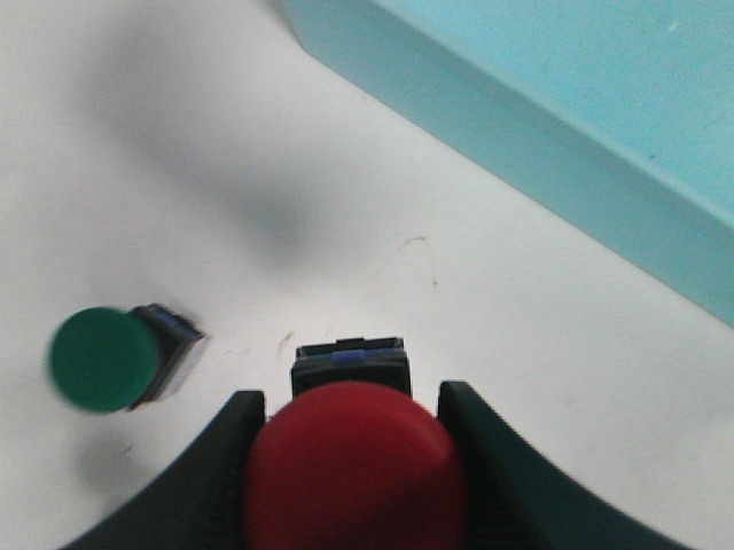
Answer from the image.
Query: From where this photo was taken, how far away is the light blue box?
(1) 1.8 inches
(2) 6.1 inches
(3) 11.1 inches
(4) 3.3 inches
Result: 3
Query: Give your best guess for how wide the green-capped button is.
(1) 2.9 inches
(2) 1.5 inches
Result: 2
